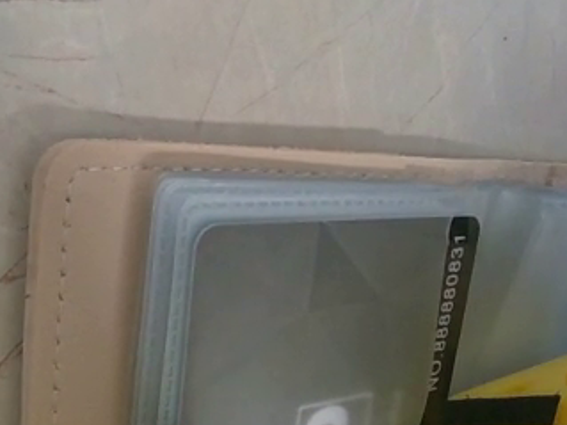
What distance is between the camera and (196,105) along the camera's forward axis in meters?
0.09

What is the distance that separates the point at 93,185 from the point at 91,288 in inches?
0.50

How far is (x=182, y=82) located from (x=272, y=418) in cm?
5.0

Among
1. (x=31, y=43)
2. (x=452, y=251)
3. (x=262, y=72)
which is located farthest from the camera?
(x=452, y=251)

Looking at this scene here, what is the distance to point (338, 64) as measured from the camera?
10.6cm

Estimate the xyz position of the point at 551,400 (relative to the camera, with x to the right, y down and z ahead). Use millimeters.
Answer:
(45, 32, 123)

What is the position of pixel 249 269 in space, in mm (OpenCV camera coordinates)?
(-5, 8, 95)

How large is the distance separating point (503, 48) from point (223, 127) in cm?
6.0

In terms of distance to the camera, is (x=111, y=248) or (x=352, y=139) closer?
(x=111, y=248)

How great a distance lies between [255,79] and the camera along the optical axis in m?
0.10

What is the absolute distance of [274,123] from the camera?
101mm

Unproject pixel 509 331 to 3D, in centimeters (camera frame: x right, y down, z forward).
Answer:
(4.2, 2.3, 14.0)

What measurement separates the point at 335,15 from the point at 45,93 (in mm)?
45

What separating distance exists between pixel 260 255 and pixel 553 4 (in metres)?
0.08

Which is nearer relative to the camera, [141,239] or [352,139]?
[141,239]

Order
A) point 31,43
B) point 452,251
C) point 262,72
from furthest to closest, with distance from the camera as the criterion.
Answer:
1. point 452,251
2. point 262,72
3. point 31,43

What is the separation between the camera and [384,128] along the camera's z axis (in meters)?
0.12

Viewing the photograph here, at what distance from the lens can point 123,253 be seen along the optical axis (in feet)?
0.28

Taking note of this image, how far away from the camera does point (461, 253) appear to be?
121mm

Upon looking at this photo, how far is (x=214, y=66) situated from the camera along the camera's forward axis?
0.304 ft

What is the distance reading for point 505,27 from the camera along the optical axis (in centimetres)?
12.9

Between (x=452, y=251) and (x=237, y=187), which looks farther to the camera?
(x=452, y=251)

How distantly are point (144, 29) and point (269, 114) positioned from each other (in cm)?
2.3
